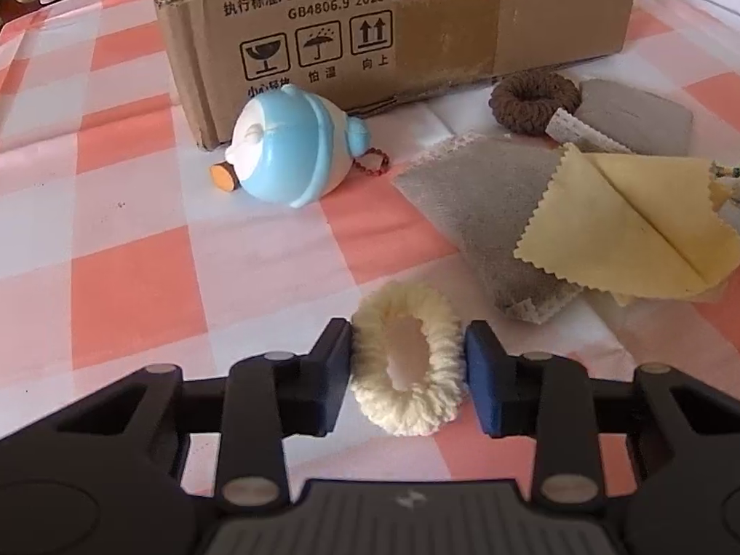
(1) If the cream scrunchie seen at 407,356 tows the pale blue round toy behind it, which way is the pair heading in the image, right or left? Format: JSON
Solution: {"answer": "right"}
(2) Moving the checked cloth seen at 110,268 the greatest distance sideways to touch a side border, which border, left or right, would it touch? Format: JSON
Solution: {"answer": "right"}
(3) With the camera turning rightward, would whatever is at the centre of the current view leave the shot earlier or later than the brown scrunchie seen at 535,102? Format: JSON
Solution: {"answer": "earlier"}
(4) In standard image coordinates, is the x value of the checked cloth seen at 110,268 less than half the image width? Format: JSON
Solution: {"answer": "yes"}
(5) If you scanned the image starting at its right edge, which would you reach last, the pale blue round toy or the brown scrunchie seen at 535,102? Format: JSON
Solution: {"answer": "the pale blue round toy"}
